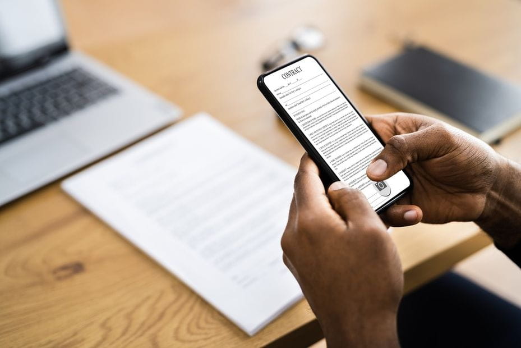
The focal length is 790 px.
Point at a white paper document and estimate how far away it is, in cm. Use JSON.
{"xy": [203, 215], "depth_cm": 75.1}
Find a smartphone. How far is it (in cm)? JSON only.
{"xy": [330, 128], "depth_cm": 68.9}
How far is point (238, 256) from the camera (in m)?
0.712
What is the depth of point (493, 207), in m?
0.735
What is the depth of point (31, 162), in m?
0.805
